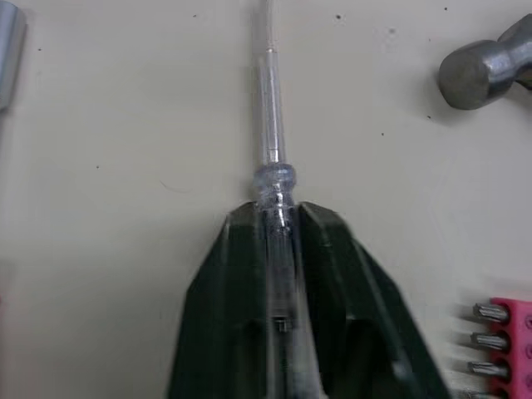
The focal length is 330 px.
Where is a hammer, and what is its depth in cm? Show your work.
Position in the image: (477, 74)
Edges: (480, 40), (505, 92)
Size in pixels = sqrt((505 - 480)**2 + (92 - 40)**2) = 58 px
Actual size ~ 1.7 cm
Depth = focal length * actual size / size in pixels = 330 * 1.7 / 58 = 9.7 cm
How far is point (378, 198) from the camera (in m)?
0.096
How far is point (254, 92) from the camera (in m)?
0.103
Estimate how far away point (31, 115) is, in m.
0.102
